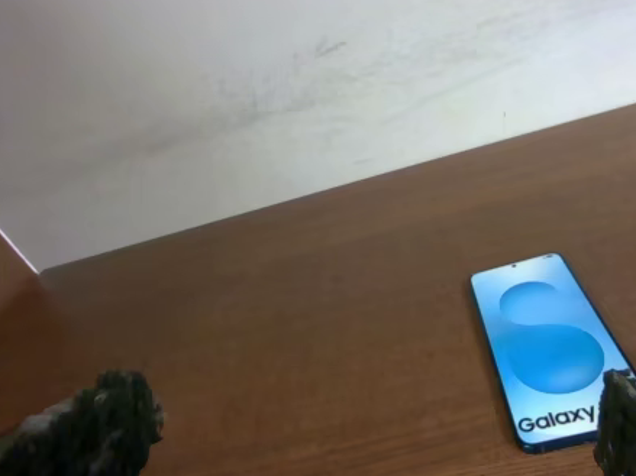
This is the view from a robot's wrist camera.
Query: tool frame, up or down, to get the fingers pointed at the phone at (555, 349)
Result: Down
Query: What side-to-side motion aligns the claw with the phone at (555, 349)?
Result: Right: 4.3 inches
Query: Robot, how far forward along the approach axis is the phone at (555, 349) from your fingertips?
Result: 6.5 inches
